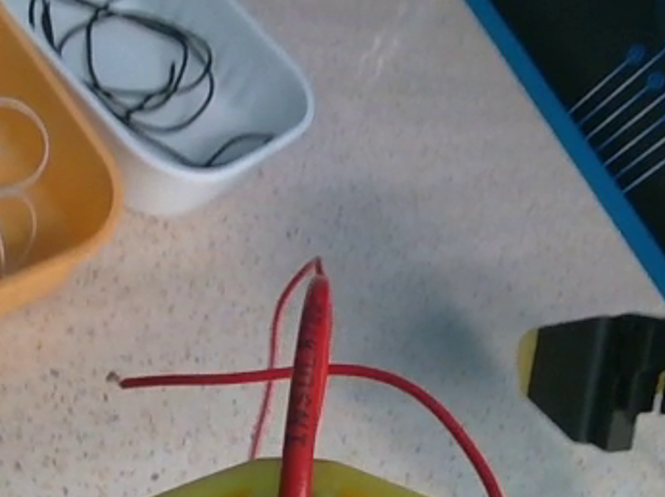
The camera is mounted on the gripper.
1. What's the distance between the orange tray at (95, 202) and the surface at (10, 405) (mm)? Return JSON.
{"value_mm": 112}
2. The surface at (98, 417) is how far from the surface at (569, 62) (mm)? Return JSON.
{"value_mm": 683}
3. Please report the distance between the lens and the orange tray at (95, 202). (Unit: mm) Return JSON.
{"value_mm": 391}
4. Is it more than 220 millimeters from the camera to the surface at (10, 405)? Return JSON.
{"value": true}
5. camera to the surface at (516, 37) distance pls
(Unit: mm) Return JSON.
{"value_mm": 907}
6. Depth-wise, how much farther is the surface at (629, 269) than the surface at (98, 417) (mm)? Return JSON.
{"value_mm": 349}
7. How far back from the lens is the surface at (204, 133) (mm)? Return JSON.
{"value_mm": 524}
